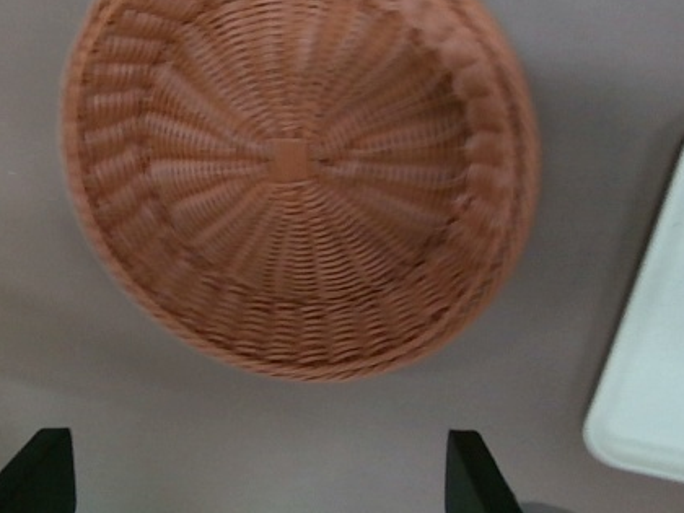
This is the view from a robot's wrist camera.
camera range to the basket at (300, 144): 408 millimeters
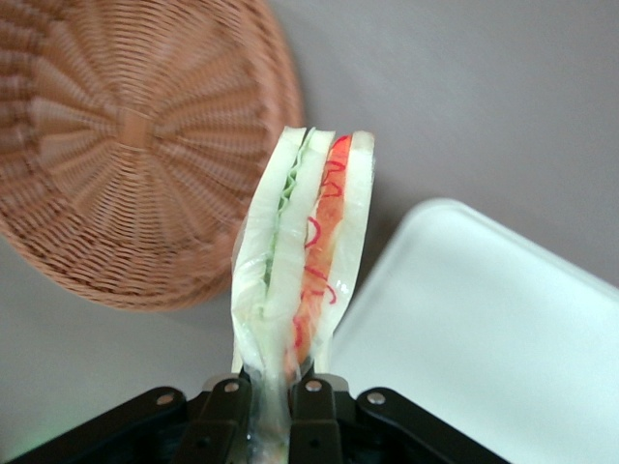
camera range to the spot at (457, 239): 304 millimeters
